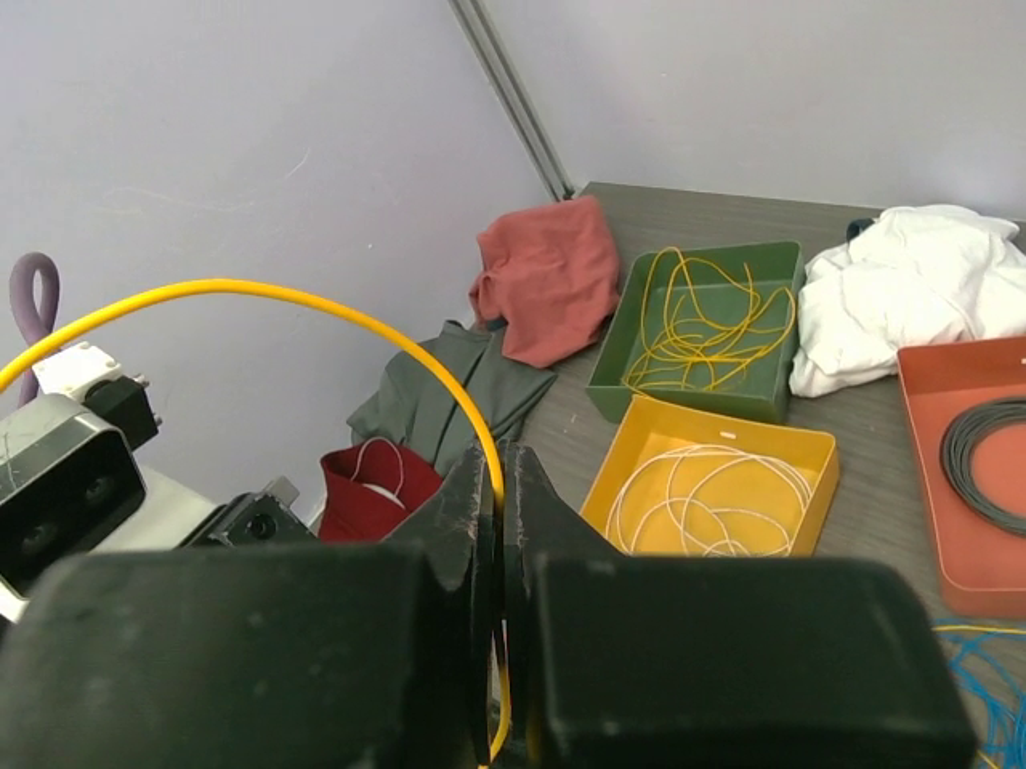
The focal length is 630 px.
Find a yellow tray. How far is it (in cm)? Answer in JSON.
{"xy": [653, 428], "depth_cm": 62.7}
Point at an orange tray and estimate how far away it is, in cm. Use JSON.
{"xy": [946, 377], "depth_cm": 51.7}
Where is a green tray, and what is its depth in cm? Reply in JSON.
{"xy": [760, 383], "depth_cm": 61.6}
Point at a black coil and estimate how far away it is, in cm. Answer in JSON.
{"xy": [981, 420], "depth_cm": 49.8}
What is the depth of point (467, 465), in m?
0.124
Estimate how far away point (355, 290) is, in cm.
82.2
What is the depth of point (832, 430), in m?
0.559
